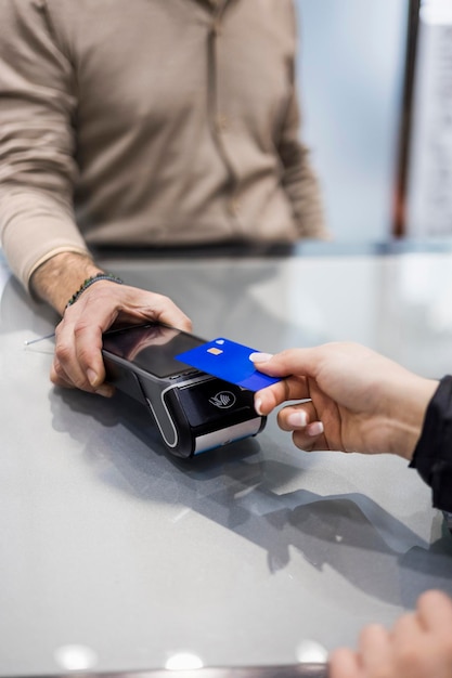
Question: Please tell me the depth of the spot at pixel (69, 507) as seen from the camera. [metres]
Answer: 0.874 metres

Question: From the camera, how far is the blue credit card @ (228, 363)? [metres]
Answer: 0.909 metres

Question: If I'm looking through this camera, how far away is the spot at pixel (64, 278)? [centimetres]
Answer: 115.9 centimetres

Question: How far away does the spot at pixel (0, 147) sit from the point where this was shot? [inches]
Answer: 51.4 inches

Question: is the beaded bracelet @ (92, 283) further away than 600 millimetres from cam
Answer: yes

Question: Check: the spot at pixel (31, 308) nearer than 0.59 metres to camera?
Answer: no

